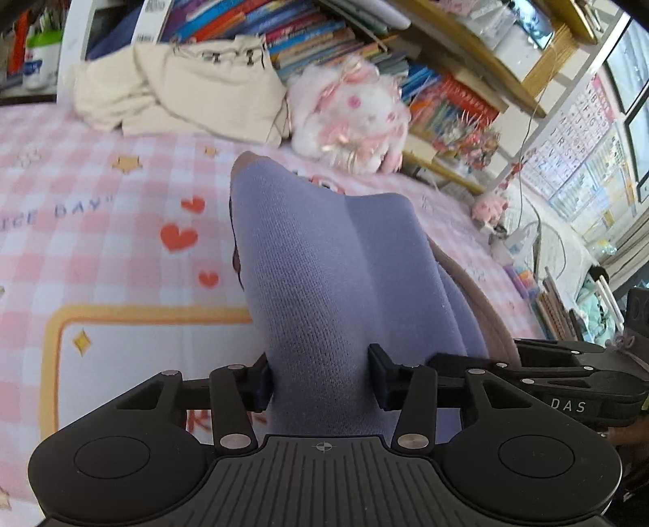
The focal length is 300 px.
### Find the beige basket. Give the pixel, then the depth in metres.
This image doesn't seem to have a beige basket in it.

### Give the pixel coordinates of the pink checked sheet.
[102, 243]

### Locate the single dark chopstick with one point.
I can't see the single dark chopstick here.

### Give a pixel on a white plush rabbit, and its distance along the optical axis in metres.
[349, 118], 0.389 metres

